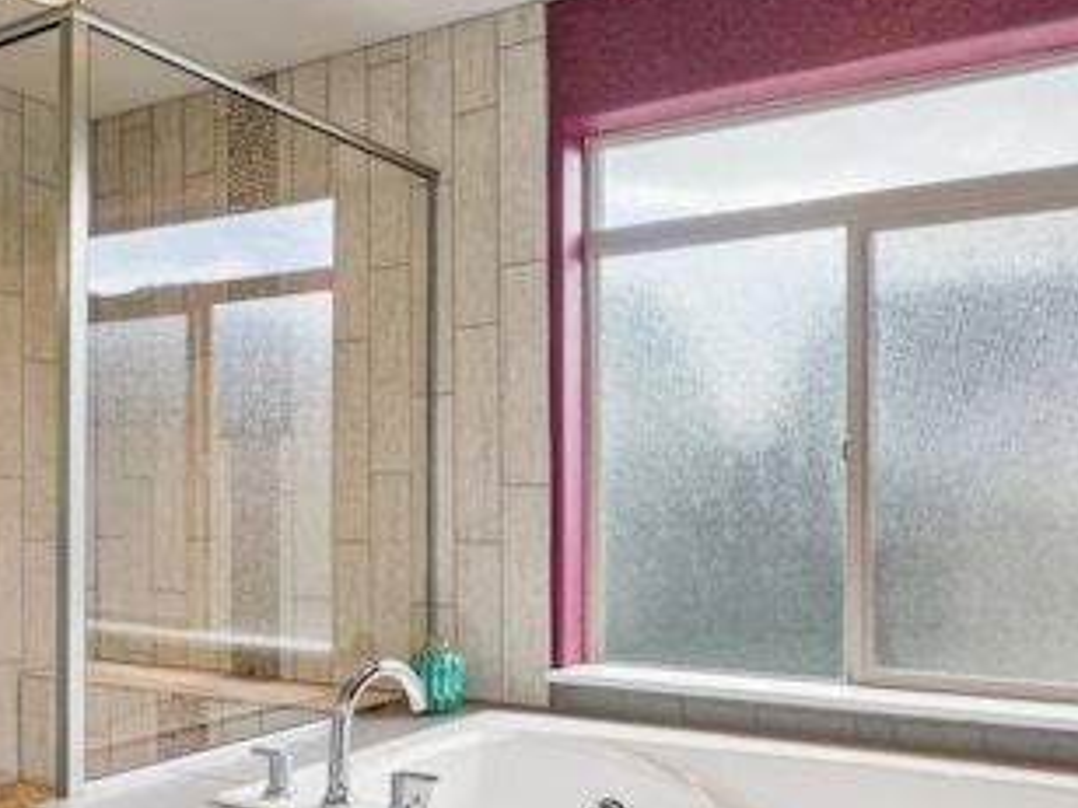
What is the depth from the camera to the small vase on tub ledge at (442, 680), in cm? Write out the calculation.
Opposite edges: (431, 636), (454, 713)
True size parallel to the image plane ≈ 21.6 cm
Size in the image = √((454 − 431)² + (713 − 636)²) = 80 px
Focal length ≈ 1040 px
Depth = focal length × true size ÷ size in the image = 1040 × 21.6 ÷ 80 = 280.8 cm
